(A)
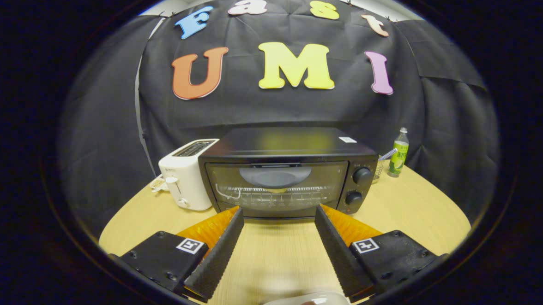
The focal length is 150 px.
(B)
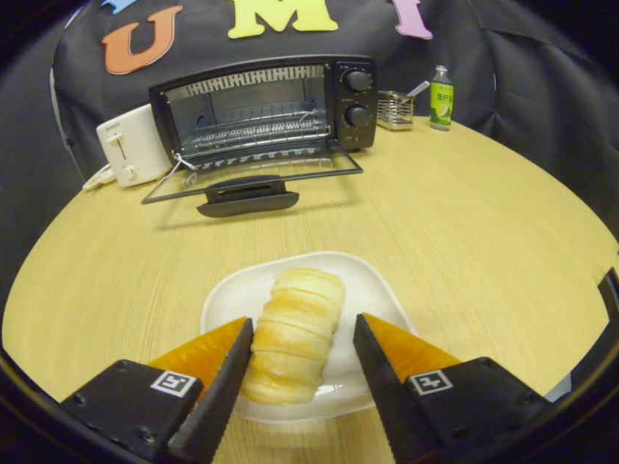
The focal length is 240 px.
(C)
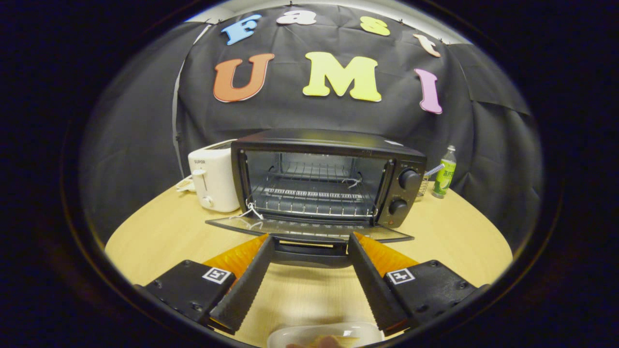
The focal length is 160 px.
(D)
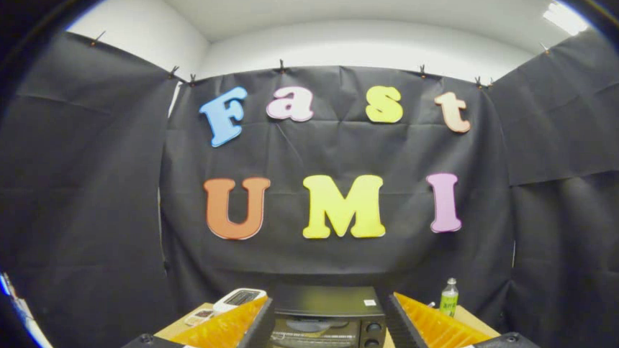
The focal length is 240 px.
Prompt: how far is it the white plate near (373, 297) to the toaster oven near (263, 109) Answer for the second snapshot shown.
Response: 489 millimeters

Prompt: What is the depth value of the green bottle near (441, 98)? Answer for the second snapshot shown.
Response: 434 millimeters

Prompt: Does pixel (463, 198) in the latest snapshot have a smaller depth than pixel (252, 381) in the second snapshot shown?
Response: no

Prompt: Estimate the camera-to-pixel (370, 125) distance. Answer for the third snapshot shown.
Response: 604 millimeters

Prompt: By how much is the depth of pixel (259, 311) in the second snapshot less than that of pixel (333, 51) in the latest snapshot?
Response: 1166 millimeters

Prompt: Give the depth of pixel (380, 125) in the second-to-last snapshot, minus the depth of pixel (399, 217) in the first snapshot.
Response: 362 millimeters

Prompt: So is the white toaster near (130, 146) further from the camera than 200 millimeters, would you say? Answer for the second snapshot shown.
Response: yes

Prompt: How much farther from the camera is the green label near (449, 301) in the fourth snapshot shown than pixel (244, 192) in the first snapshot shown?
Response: 287 millimeters

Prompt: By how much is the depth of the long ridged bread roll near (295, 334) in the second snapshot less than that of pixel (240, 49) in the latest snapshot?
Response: 1339 millimeters

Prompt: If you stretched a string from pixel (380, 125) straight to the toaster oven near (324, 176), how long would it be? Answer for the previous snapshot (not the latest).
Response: 404 millimeters

